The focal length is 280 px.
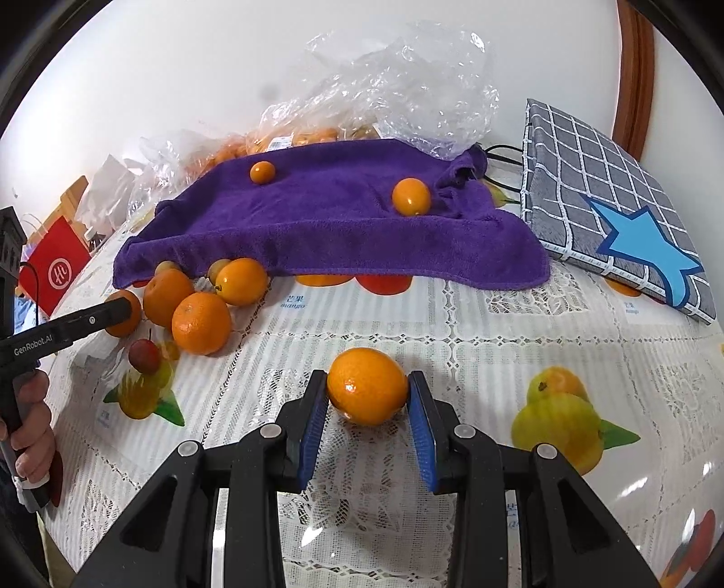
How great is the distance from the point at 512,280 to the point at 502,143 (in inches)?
16.40

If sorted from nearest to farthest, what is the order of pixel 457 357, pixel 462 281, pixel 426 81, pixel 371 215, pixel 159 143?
pixel 457 357 < pixel 462 281 < pixel 371 215 < pixel 426 81 < pixel 159 143

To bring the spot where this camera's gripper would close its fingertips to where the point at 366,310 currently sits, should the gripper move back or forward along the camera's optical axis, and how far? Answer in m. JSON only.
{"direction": "forward", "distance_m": 0.038}

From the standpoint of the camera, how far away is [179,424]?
0.401ft

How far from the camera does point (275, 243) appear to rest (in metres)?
0.18

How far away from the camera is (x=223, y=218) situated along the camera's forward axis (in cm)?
26.8

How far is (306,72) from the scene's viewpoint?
35.0 centimetres

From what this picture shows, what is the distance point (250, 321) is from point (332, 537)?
0.14 metres

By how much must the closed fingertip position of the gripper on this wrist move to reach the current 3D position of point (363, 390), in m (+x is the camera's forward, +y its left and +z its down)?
(-0.027, 0.003, -0.006)

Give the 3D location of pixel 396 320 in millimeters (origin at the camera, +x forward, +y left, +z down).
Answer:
(159, -17, 7)

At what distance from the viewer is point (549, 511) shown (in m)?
0.04

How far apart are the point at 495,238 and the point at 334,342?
11.3cm

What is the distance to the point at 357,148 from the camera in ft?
1.01

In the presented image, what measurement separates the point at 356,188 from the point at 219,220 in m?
0.15

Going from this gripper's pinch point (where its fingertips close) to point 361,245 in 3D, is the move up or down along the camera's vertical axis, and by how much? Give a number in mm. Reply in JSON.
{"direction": "up", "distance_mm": 76}

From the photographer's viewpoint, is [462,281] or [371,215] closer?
[462,281]

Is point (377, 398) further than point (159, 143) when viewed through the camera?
No

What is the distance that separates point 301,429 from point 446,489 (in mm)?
46

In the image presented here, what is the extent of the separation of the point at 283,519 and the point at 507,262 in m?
0.18

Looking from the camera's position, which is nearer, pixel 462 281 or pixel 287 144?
pixel 462 281

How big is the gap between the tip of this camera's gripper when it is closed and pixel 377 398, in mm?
28

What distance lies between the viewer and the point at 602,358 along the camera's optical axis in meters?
0.12

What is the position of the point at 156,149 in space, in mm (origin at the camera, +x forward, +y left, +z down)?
(298, 339, -255)

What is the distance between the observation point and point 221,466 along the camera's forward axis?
62mm

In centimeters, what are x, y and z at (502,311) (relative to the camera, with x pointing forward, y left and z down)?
(15.5, -8.2, 0.2)

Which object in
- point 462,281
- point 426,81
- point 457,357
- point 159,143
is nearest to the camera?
point 457,357

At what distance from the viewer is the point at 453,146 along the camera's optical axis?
0.25 metres
